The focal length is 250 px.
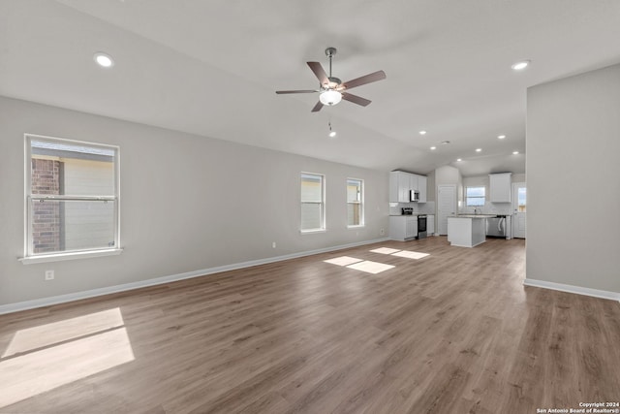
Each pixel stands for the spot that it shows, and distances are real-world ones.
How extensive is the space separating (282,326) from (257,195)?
10.8 ft

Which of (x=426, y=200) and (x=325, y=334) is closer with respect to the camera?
(x=325, y=334)

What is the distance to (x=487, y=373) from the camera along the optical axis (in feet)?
6.09

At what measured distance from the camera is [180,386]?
1.76m

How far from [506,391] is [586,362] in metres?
0.93

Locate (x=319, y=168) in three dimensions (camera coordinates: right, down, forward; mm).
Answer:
(251, -1057, 6793)

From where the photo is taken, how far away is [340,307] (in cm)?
311

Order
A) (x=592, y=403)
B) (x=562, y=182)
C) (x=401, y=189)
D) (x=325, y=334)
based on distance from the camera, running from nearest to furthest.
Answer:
(x=592, y=403) < (x=325, y=334) < (x=562, y=182) < (x=401, y=189)

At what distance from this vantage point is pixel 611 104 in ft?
11.0

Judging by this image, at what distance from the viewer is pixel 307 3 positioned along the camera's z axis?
223cm

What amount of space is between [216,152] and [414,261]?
191 inches

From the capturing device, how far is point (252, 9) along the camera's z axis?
2.30 m

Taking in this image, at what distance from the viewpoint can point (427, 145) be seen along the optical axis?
761 centimetres

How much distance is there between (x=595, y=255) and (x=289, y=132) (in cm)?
521

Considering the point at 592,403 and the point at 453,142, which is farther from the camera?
the point at 453,142

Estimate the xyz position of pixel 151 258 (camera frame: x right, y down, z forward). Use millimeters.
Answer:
(-2592, 840, 4074)

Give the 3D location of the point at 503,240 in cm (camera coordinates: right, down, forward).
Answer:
(707, 124, 911)

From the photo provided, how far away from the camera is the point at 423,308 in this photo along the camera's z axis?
3.06 meters

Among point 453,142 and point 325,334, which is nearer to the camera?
point 325,334

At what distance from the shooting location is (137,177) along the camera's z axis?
395 cm

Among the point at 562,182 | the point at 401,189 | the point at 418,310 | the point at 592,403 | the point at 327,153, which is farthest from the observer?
the point at 401,189

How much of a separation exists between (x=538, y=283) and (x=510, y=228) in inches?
287

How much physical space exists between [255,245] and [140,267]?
2094mm
